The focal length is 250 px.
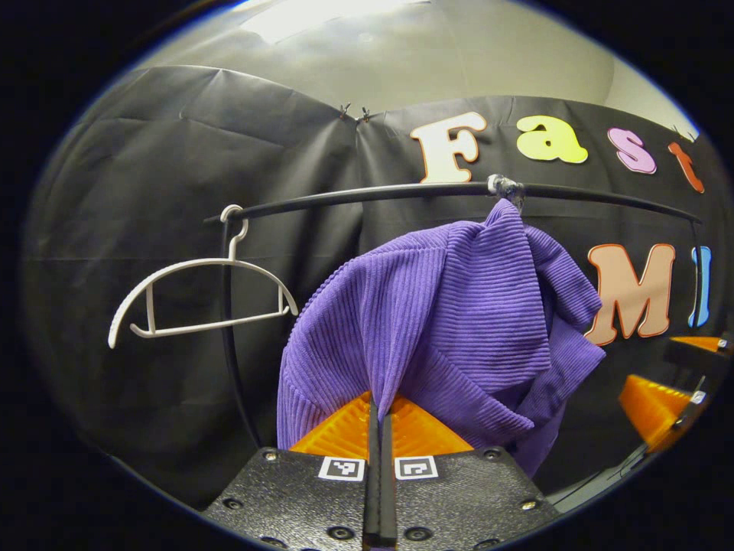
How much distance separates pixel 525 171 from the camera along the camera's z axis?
0.507 m

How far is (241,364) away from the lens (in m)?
0.505

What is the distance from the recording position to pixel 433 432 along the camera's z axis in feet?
0.285

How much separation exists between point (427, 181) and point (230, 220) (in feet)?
1.911

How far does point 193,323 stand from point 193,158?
431mm

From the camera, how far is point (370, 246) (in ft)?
2.515

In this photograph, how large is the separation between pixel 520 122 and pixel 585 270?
0.544 metres

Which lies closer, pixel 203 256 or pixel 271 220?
pixel 203 256

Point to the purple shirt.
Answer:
(443, 329)

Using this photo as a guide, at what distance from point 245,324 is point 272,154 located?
0.522 m

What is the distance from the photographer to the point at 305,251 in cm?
65.1

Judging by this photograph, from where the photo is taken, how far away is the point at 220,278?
0.308m

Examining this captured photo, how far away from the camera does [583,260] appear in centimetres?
41.3

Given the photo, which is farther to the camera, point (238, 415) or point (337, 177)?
point (337, 177)

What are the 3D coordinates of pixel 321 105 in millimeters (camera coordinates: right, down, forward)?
(-185, -724, 702)

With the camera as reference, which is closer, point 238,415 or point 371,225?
point 238,415

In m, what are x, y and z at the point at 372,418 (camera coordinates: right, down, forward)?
(0.002, 0.080, 0.102)

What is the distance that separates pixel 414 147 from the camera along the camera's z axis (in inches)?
28.16
